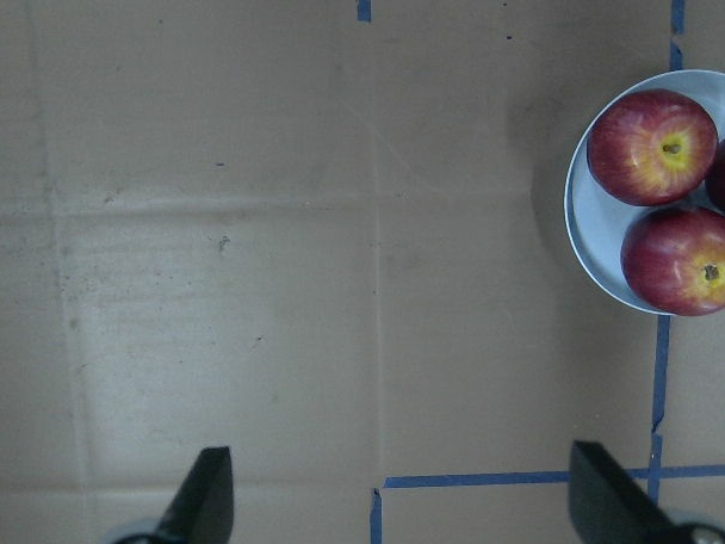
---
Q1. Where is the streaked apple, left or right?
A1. right

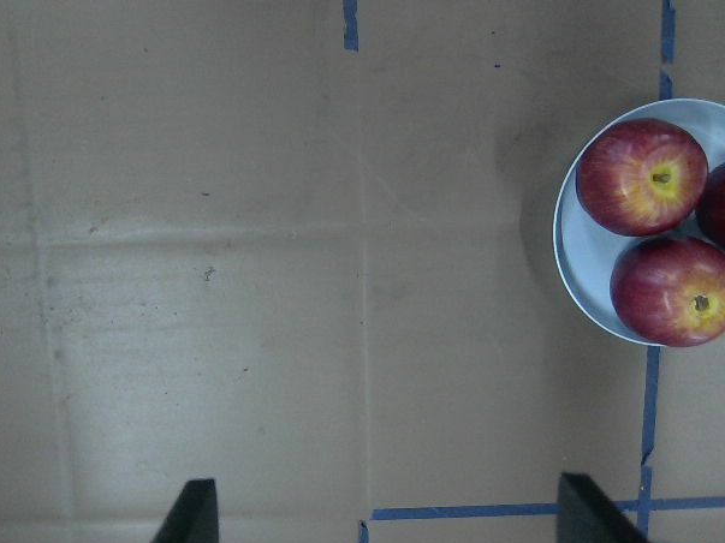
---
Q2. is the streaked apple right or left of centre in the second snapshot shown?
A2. right

